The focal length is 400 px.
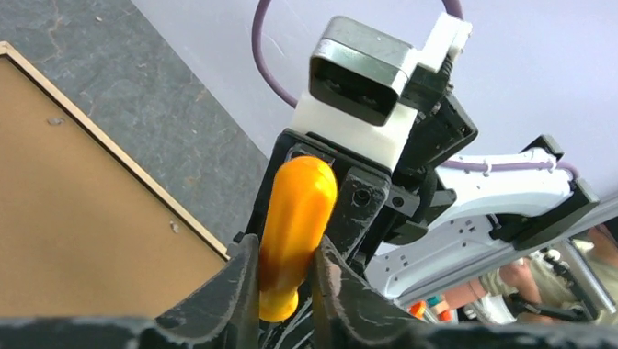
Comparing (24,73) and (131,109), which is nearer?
(24,73)

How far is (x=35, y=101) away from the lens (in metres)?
0.478

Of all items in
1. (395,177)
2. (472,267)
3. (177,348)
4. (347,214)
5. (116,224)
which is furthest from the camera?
(472,267)

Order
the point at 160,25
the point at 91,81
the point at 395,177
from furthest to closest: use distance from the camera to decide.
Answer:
1. the point at 160,25
2. the point at 91,81
3. the point at 395,177

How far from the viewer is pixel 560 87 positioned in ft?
2.303

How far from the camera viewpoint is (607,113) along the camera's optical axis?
701mm

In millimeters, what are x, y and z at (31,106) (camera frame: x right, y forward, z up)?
(-338, 470, 83)

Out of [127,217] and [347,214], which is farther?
[127,217]

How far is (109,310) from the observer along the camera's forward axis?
0.405 metres

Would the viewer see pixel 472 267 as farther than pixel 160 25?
No

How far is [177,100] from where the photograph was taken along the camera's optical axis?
0.739 m

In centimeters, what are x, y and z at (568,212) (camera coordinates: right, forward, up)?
(28.6, 44.7, -4.3)

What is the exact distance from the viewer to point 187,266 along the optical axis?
52.2 centimetres

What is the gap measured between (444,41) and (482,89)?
0.619 metres

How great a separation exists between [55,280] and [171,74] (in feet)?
1.622

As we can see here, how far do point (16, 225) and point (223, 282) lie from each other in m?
0.394

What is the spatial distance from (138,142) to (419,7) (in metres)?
0.540

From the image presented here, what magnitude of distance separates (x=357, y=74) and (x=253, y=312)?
0.122 metres

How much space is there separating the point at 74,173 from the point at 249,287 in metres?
0.461

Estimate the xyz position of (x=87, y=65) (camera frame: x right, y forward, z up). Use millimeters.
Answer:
(-341, 602, 167)

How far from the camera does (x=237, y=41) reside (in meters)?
0.826

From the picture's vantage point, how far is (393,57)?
6.79 inches

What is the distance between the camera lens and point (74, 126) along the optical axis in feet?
1.653
